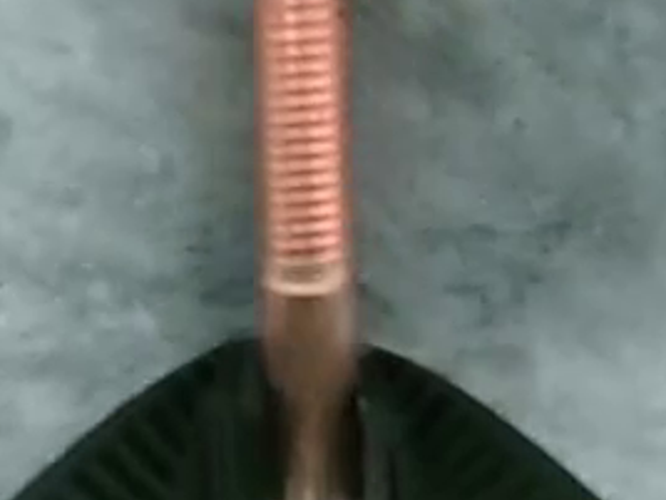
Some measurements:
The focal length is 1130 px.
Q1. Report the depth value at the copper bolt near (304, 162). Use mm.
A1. Around 110 mm.

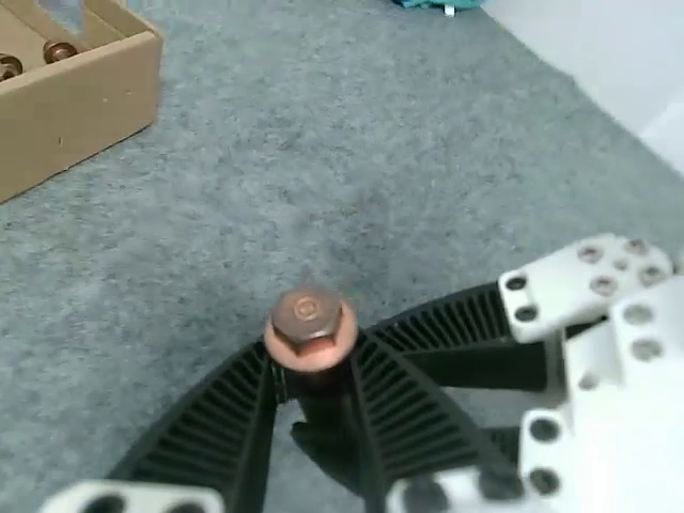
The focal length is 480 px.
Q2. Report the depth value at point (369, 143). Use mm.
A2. Around 293 mm.

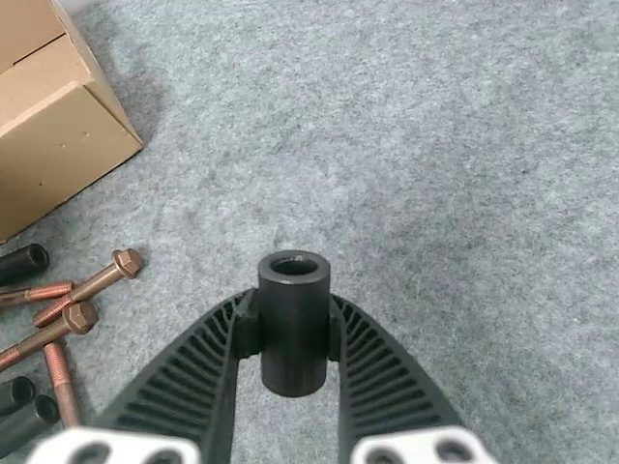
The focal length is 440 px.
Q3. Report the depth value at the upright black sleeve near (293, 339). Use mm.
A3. Around 119 mm.

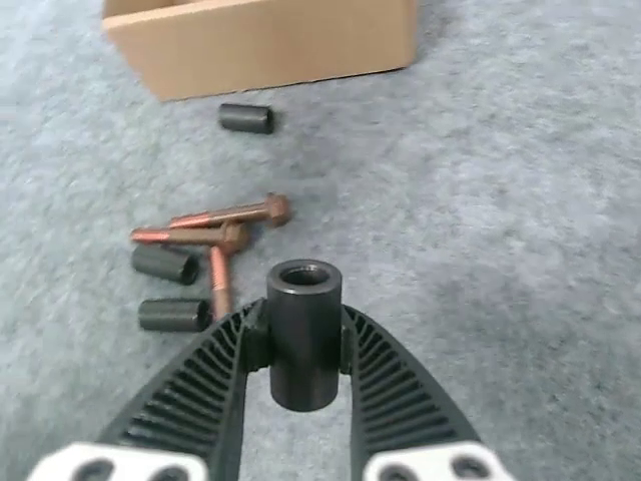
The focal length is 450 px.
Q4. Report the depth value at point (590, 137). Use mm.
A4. Around 257 mm.

